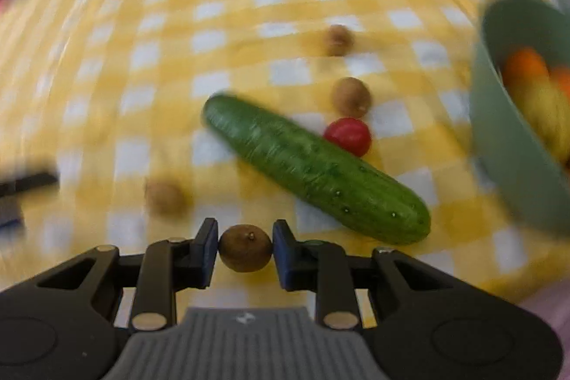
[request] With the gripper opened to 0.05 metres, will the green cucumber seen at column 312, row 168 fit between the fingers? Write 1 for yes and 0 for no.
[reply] 1
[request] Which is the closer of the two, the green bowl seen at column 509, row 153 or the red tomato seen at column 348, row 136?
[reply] green bowl
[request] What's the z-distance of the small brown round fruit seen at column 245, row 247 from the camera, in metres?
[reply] 0.126
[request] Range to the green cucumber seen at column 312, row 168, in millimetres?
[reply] 169
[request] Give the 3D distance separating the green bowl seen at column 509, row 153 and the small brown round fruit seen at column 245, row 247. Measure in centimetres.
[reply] 14.9
